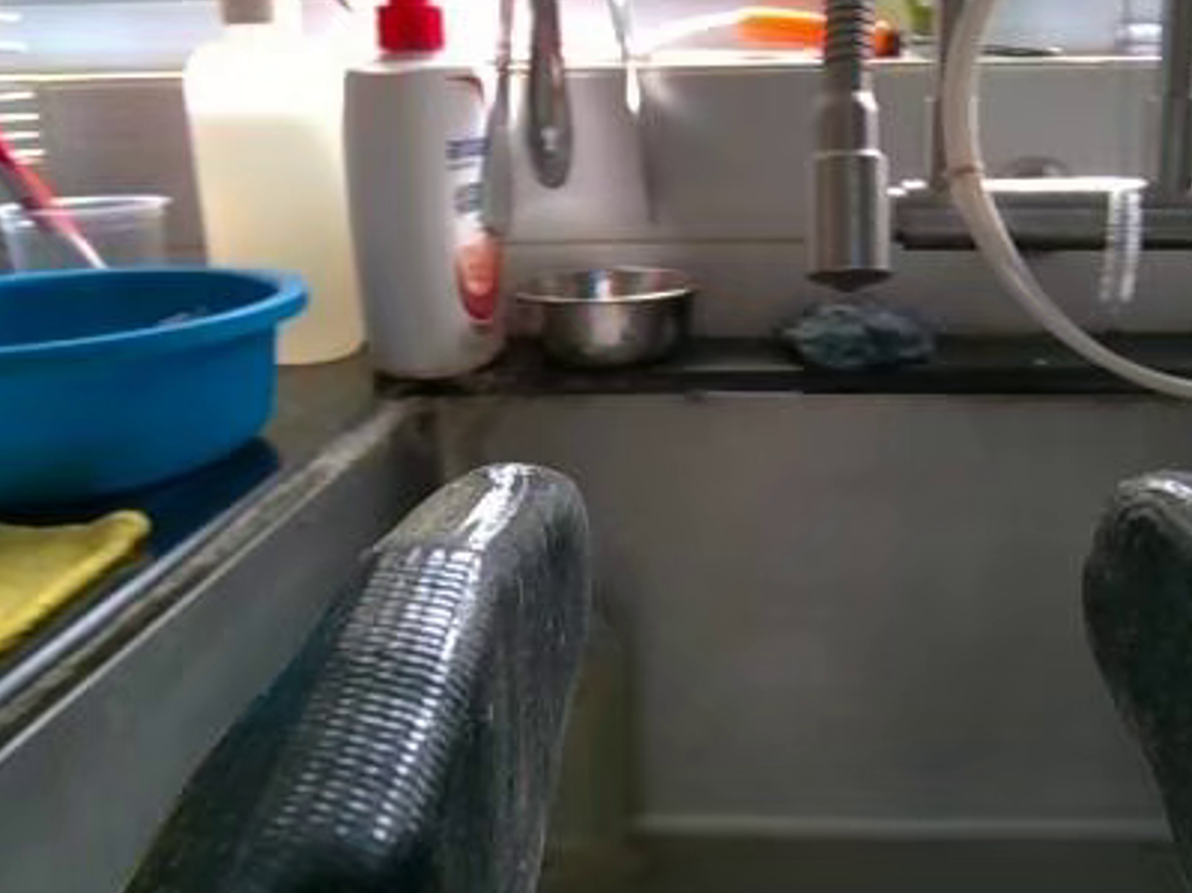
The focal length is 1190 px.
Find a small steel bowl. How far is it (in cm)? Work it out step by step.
Pixel: (607, 315)
Edges: (542, 316), (688, 316)
Apparent size = 688 − 542 = 146 px
Actual size ≈ 6.6 cm
Depth = focal length × actual size / apparent size = 1190 × 6.6 / 146 = 53.8 cm
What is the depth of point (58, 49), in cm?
56.3
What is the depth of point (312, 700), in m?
0.063
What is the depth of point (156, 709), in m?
0.313
